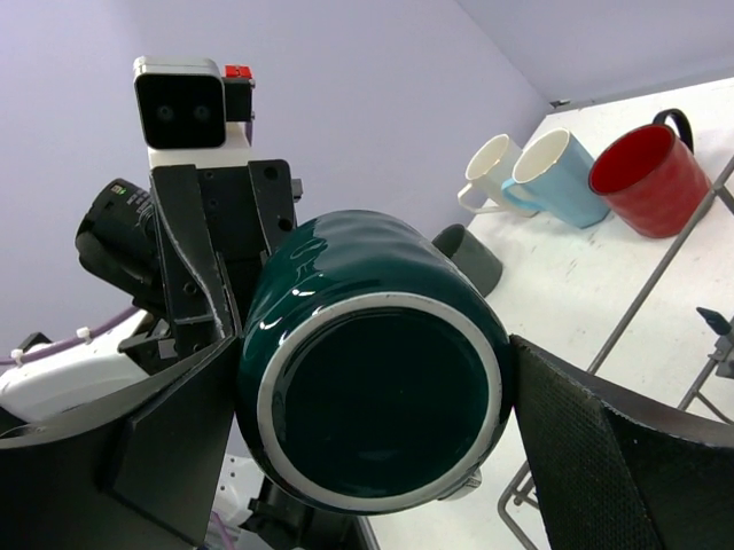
1. From the camera's viewpoint, on which side of the dark teal cup at pixel (375, 377) is the red cup at pixel (648, 177) located: right or left?
Right
2. Which way, rightward or leftward in the camera's view, must the red cup at pixel (648, 177) be slid to knock into the tall off-white cup at pixel (490, 166)?
Leftward
3. Coming at the tall off-white cup at pixel (490, 166) from the side opposite the dark teal cup at pixel (375, 377): is that the left or right in the camera image?
Right
4. Pulled directly away from the camera, would the dark teal cup at pixel (375, 377) lead the way ahead of the light blue cup at pixel (548, 180)?
No
5. If a depth image from this camera shows near things brighter, would the dark teal cup at pixel (375, 377) appear darker than the tall off-white cup at pixel (490, 166)?
No
6. Suppose a haze effect is added that grows stronger toward the top of the picture; which of the dark teal cup at pixel (375, 377) or the tall off-white cup at pixel (490, 166) looks hazier?
The tall off-white cup
